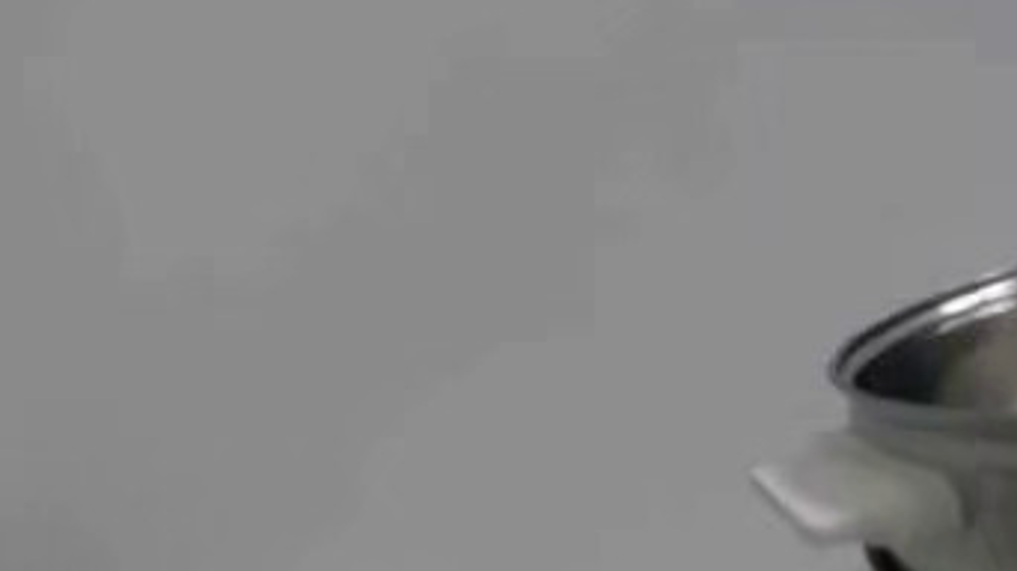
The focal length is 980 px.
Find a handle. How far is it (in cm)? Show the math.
Pixel: (851, 495)
Edges: (759, 489), (953, 489)
Span in pixels = 953 - 759 = 194 px
Real span ≈ 6.5 cm
Distance = focal length × real span / span in pixels = 980 × 6.5 / 194 = 32.8 cm
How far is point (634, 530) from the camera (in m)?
0.646
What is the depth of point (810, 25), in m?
0.587
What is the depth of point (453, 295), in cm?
61.9
